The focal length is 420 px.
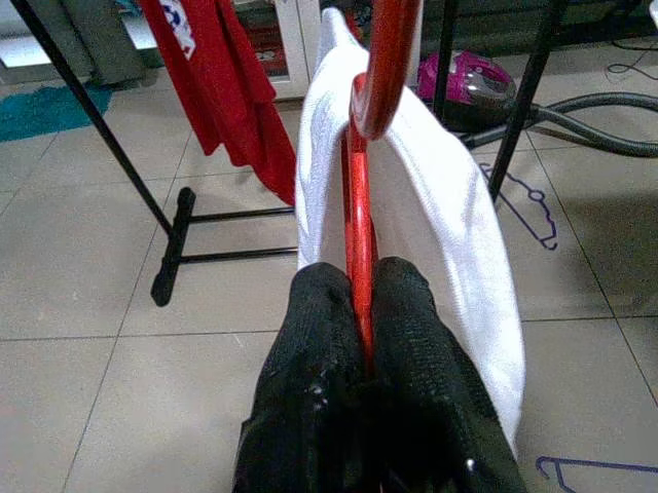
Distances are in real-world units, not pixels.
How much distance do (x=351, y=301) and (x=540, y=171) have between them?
1.175 metres

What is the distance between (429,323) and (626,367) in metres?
0.944

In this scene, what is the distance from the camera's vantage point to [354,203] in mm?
93

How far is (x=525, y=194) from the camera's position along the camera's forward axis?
1054mm

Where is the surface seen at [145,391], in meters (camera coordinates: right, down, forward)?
(-0.390, 0.326, 0.874)

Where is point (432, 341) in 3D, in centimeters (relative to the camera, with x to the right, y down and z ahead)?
(1.6, 1.6, 6.3)

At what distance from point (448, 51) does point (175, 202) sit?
0.840 meters

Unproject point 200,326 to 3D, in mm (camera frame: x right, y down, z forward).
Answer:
(-295, 201, 950)

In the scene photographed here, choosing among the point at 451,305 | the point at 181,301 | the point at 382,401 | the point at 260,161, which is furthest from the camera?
the point at 181,301

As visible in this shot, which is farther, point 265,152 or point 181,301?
point 181,301

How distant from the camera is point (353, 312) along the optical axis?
0.251 feet

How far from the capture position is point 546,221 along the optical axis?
99.7 cm

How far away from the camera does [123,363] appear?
3.015 feet

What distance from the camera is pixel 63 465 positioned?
80.8 cm

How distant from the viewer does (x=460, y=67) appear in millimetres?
1112

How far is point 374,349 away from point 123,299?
1091mm

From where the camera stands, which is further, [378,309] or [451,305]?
[451,305]

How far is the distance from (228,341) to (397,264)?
0.892 metres

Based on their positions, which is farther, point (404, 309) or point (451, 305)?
point (451, 305)

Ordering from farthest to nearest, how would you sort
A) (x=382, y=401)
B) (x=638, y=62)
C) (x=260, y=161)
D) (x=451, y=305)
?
(x=638, y=62)
(x=260, y=161)
(x=451, y=305)
(x=382, y=401)

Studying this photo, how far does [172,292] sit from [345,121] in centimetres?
99.9

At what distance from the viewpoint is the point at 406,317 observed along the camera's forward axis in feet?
0.224

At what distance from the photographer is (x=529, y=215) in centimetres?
101.3
